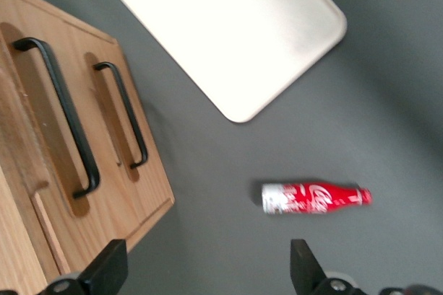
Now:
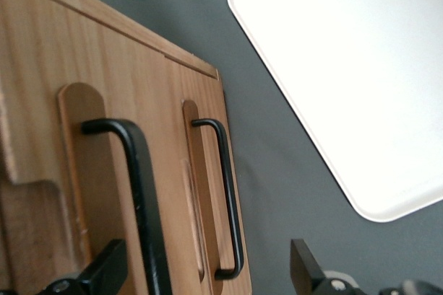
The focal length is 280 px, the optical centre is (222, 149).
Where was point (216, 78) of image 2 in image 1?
[114, 43]
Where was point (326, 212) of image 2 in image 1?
[211, 126]
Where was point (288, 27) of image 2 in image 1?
[158, 0]
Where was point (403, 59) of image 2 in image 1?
[234, 11]
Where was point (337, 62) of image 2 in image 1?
[195, 20]
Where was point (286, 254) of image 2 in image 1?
[192, 164]
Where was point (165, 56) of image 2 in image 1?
[64, 21]
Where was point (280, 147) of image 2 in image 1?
[171, 87]
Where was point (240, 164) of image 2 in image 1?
[146, 106]
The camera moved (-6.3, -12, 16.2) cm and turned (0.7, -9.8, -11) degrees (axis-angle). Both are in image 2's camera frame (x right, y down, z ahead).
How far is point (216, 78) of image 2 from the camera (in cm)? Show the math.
Match in image 1: (114, 43)
Lens distortion: small
Without the rotation = (114, 43) rotated by (-0.7, 9.8, 11) degrees = (187, 38)
Parallax in y = 38 - 78 = -40 px
Pixels from centre = 38 - 149 = -111 px
Depth = (focal length * move down - pixels from centre * move ahead) / parallax = (280 * (-12) - (-111) * 16.2) / (-40) = (-3360 - (-1798.2)) / (-40) = -1561.8 / (-40) = 39.0 cm
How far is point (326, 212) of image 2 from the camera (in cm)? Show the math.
Match in image 1: (211, 126)
Lens distortion: small
Without the rotation = (211, 126) rotated by (-0.7, 9.8, 11) degrees = (263, 132)
Parallax in y = 132 - 212 = -80 px
Pixels from centre = 132 - 149 = -17 px
Depth = (focal length * move down - pixels from centre * move ahead) / parallax = (280 * (-12) - (-17) * 16.2) / (-80) = (-3360 - (-275.4)) / (-80) = -3084.6 / (-80) = 38.6 cm
